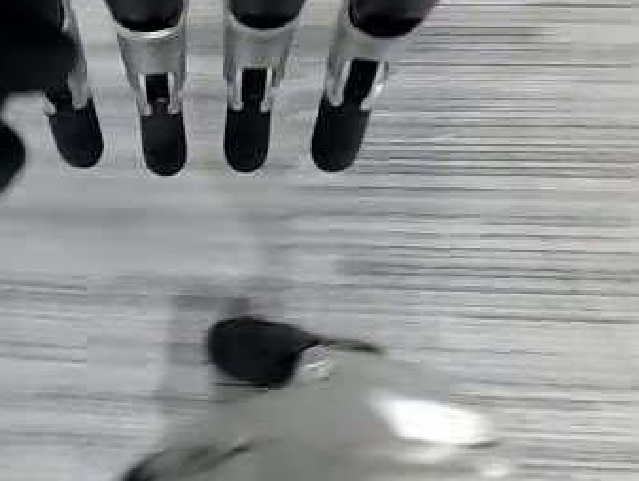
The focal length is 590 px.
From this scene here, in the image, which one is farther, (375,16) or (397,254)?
(397,254)

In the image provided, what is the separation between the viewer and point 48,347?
528mm

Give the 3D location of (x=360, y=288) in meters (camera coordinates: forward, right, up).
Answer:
(0.581, 0.036, -0.046)

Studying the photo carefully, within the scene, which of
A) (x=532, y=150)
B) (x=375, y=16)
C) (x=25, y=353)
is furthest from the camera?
(x=532, y=150)

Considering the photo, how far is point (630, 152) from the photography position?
625 millimetres

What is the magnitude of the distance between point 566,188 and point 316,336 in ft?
0.856

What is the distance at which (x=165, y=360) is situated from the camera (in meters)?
0.549

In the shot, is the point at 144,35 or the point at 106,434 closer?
the point at 144,35

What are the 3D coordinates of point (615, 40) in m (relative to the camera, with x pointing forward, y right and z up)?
(0.629, 0.259, 0.179)

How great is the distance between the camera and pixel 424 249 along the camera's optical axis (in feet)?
1.940

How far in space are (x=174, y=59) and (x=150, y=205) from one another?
40.9 centimetres

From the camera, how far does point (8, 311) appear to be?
522mm

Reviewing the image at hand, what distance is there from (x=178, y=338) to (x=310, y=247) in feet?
0.500

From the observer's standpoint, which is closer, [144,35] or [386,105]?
[144,35]

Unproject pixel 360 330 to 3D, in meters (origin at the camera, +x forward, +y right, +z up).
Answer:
(0.581, 0.036, -0.085)

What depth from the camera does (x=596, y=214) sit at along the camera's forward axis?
2.023ft

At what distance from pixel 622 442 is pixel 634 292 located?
136 millimetres

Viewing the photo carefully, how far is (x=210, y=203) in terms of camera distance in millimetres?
558

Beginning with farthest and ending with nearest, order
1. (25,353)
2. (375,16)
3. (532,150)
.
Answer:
(532,150) → (25,353) → (375,16)

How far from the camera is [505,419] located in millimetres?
598

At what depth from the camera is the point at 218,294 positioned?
56.0 centimetres

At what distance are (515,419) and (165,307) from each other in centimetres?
33.7
